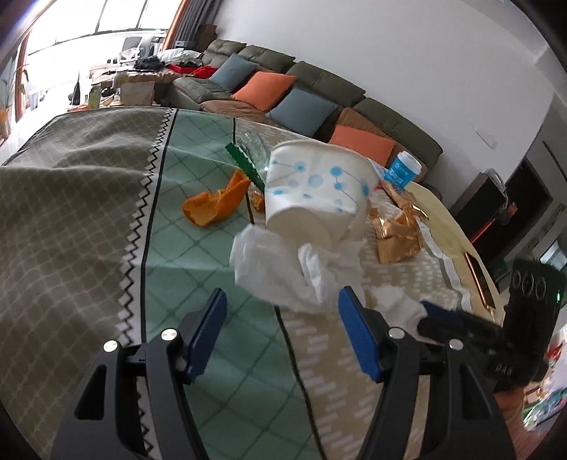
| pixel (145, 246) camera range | 118 millimeters |
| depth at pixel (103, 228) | 108 millimeters |
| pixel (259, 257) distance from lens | 118 millimeters |
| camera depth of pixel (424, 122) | 1183 millimeters |
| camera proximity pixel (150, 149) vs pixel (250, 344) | pixel (250, 344) |
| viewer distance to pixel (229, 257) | 141 millimeters |
